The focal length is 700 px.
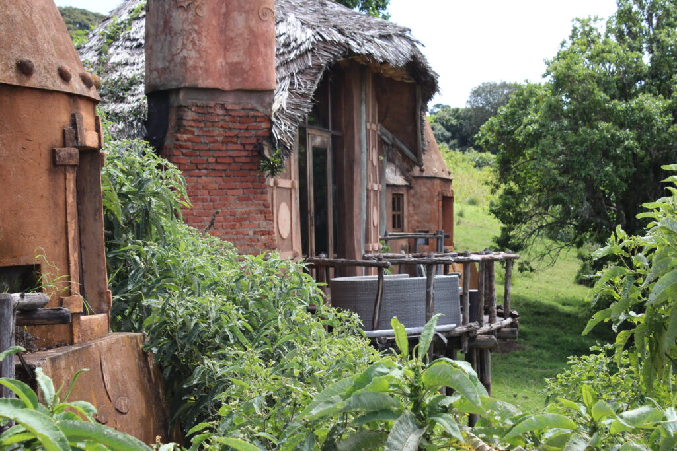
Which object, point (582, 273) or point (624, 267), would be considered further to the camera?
point (582, 273)

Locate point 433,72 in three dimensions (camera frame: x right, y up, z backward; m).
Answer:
(1.54, 2.49, -11.38)

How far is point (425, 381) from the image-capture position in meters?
2.00

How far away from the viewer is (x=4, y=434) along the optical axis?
1.73 metres

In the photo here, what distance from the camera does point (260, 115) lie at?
24.2 ft

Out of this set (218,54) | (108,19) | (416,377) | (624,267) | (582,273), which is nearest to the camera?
(416,377)

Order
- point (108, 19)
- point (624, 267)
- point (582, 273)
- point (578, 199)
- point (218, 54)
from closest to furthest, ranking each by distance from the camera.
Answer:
point (624, 267) < point (218, 54) < point (108, 19) < point (578, 199) < point (582, 273)

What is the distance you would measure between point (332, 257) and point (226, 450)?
8.06 metres

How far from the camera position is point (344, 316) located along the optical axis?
3869 millimetres

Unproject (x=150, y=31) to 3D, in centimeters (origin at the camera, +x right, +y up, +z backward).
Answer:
(-198, 204, -737)

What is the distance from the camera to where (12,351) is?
200cm

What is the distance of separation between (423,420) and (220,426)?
1.05 meters

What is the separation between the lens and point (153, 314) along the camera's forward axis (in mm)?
4168

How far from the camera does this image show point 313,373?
307 centimetres

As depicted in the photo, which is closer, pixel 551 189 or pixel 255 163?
pixel 255 163

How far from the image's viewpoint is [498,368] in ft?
47.9

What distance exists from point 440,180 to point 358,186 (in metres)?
7.57

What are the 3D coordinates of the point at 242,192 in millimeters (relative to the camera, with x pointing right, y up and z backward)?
(-1027, 353, -7492)

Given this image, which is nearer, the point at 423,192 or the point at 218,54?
the point at 218,54

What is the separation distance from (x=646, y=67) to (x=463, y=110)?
35.5 meters

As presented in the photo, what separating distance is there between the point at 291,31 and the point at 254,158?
73.9 inches

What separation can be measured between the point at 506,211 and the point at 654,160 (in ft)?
11.8

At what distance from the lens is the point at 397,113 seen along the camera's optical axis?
12891mm
